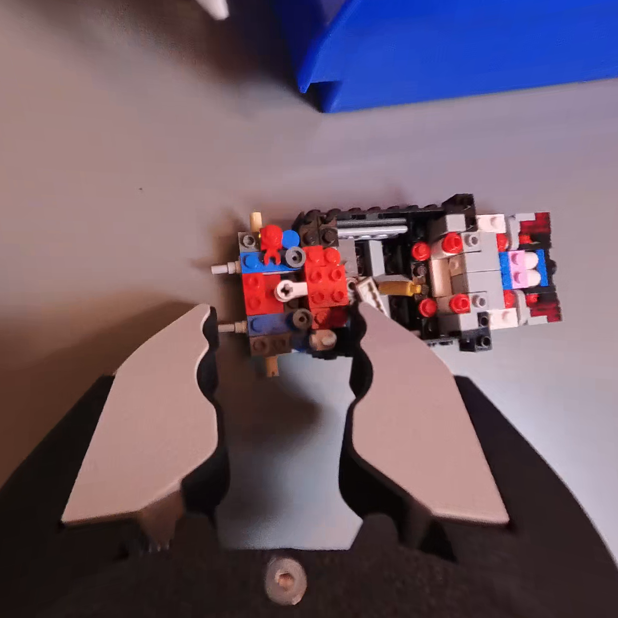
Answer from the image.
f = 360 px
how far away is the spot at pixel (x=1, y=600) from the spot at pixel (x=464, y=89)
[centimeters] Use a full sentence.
The spot at pixel (x=1, y=600) lies at a distance from the spot at pixel (x=464, y=89) of about 22.4 centimeters.
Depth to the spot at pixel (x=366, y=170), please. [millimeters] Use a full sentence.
The spot at pixel (x=366, y=170) lies at roughly 170 millimeters from the camera.
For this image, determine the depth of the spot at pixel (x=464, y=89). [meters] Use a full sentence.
Along the camera's viewing axis, the spot at pixel (x=464, y=89) is 0.177 meters out.
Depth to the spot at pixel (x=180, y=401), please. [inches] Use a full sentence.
The distance from the camera to the spot at pixel (x=180, y=401) is 3.2 inches.
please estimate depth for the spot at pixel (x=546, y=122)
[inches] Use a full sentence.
Relative to the camera, the spot at pixel (x=546, y=122) sits at a depth of 7.8 inches.
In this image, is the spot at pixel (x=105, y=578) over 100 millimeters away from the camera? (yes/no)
no
